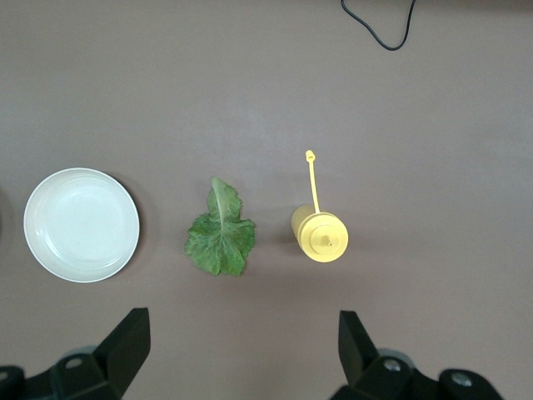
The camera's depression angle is 86 deg.
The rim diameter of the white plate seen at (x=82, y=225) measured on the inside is 18 cm.
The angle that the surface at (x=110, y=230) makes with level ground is 1 deg.
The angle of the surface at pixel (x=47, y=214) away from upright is 71 deg.
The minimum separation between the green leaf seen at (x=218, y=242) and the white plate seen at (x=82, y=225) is 8 cm.
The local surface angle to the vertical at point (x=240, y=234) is 69 deg.
